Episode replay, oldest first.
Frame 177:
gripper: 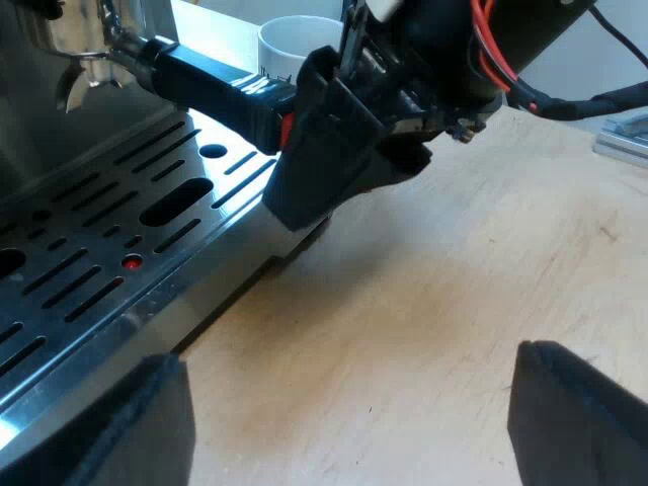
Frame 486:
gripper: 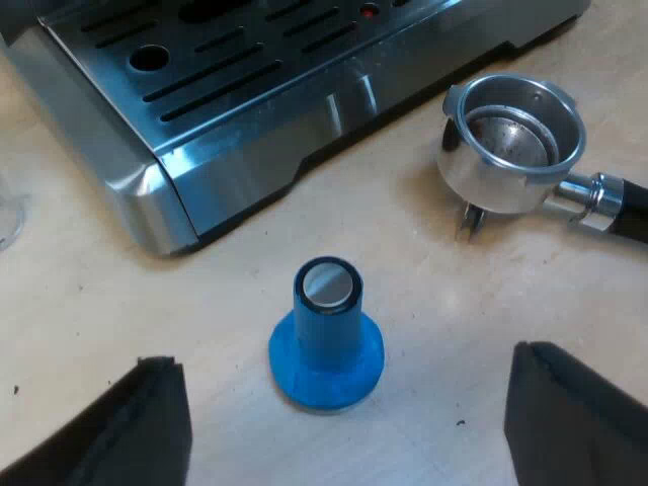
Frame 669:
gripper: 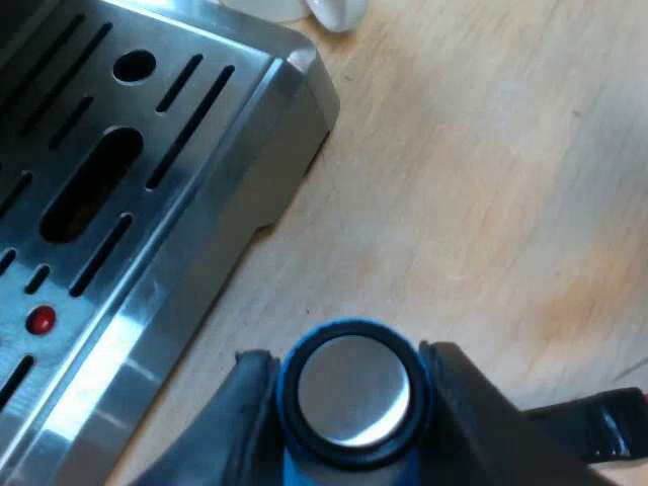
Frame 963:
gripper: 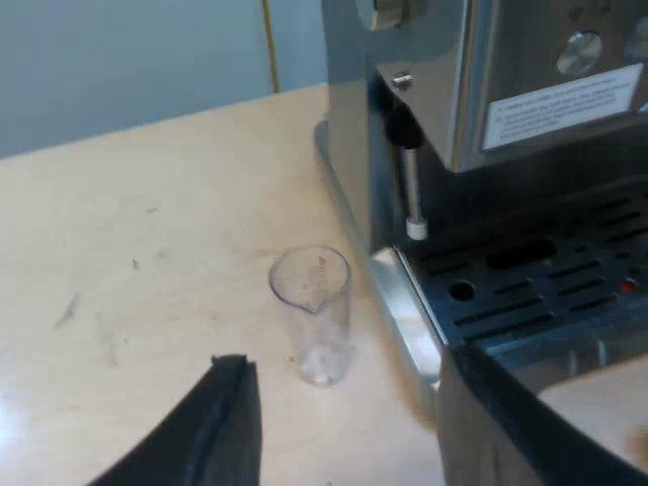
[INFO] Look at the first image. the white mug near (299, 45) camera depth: 51.5 cm.
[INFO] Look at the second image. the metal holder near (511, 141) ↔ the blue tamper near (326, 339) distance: 13.8 cm.
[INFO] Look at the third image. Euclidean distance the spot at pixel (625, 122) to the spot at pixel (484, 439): 27.1 cm.
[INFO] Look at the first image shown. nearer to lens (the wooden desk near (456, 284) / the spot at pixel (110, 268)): The spot at pixel (110, 268).
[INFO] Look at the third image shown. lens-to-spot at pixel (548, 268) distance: 27.5 cm.
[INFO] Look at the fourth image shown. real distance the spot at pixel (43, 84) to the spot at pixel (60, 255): 52.4 cm.
